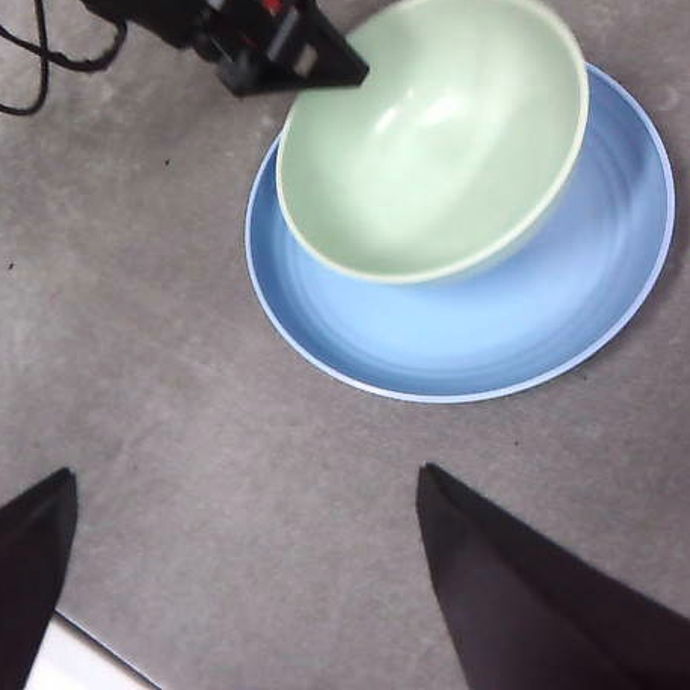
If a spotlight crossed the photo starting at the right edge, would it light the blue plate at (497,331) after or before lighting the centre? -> before
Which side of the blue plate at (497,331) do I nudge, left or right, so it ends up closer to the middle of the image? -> right
